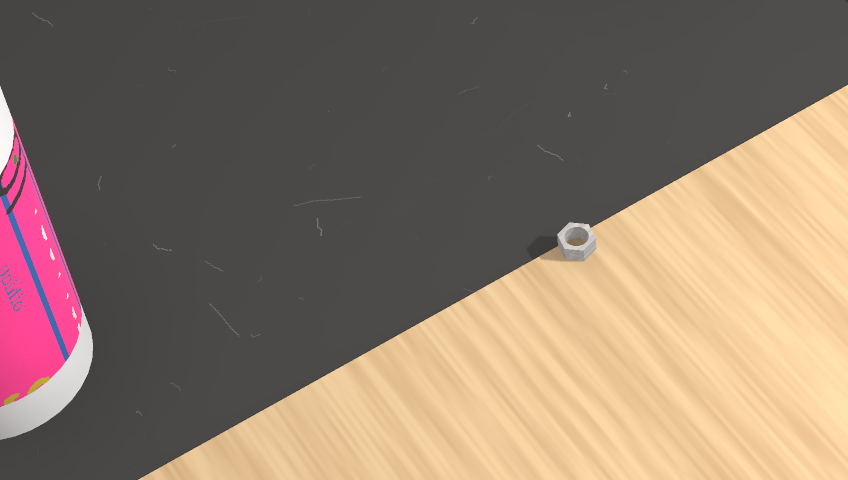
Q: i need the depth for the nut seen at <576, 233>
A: 23.7 in
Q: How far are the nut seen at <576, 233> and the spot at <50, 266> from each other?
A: 5.9 in
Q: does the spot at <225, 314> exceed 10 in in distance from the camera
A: yes
